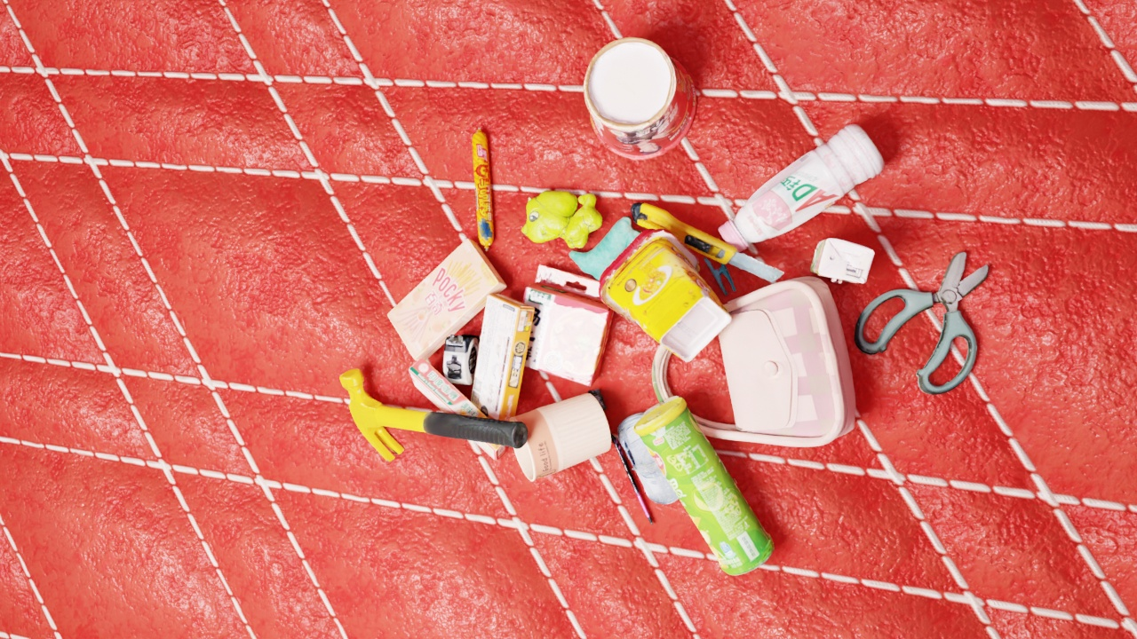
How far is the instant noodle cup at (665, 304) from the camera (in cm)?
96.2
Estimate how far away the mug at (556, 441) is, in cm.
102.3
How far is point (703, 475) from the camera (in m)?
0.942
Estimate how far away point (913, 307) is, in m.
0.948
